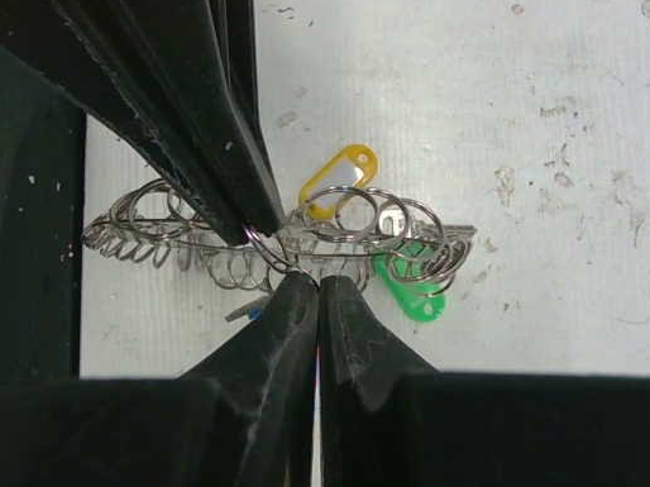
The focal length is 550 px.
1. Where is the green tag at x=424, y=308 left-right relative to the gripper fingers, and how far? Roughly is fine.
5 centimeters to the right
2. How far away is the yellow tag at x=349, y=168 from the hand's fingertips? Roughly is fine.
15 centimeters
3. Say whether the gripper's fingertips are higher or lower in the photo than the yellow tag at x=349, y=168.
lower
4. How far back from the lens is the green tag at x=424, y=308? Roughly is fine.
29 centimeters
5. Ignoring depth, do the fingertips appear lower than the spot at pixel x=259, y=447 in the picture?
no
